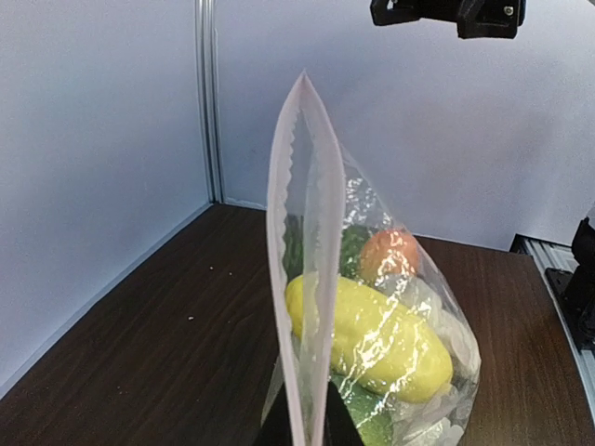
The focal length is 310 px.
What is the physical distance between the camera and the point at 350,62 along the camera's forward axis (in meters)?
0.531

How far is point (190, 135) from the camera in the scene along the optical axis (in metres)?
0.624

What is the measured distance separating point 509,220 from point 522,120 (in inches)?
8.51

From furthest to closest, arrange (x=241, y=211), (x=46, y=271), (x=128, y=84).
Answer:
(x=241, y=211) > (x=128, y=84) > (x=46, y=271)

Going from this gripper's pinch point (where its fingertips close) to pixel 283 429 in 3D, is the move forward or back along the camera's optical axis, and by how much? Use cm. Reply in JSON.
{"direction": "back", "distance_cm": 2.9}

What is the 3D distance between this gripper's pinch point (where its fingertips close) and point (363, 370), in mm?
68

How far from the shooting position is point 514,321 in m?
0.377

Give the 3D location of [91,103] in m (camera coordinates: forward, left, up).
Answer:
(0.373, 0.326, 0.196)

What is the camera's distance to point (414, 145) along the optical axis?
0.567m

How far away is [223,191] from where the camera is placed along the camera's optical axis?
0.747m

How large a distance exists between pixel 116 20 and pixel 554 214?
92.2 cm

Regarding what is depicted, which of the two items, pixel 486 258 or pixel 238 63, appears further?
pixel 238 63

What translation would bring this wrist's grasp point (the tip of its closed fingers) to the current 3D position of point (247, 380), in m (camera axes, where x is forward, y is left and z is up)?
(0.221, 0.065, -0.110)

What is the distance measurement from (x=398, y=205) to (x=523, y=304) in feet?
1.061

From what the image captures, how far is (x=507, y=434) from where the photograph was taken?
236mm

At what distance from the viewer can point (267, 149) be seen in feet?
2.190

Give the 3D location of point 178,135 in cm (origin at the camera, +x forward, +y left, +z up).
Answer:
(58.7, 26.2, 20.0)

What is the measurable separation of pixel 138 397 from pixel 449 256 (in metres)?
0.528

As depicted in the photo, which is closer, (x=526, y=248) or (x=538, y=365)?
(x=538, y=365)

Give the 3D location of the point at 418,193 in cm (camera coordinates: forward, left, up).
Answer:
(60.9, -23.2, 7.9)

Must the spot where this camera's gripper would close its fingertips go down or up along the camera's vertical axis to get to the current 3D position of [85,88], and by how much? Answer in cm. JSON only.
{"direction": "up", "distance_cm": 26.8}

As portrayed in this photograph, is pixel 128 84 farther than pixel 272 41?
No

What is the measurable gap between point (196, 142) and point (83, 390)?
541 millimetres

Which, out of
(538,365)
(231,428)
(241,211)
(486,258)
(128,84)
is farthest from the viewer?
(241,211)

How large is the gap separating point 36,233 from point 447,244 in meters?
0.684

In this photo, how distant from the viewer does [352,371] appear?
0.499 feet

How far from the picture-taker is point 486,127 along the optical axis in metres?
0.506
